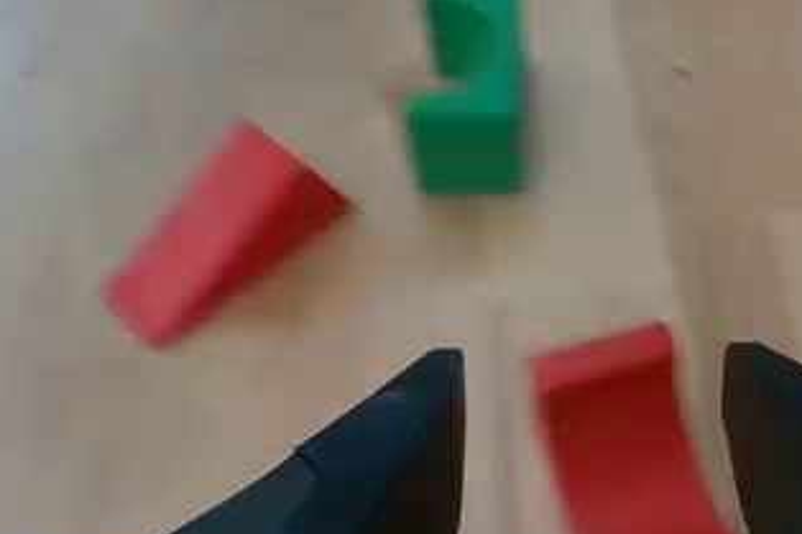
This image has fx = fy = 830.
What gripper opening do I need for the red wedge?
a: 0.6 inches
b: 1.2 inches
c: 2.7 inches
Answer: b
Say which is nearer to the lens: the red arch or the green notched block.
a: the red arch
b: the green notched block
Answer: a
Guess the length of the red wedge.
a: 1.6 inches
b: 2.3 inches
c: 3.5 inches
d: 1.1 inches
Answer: b
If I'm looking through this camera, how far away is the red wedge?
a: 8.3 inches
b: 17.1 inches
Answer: a
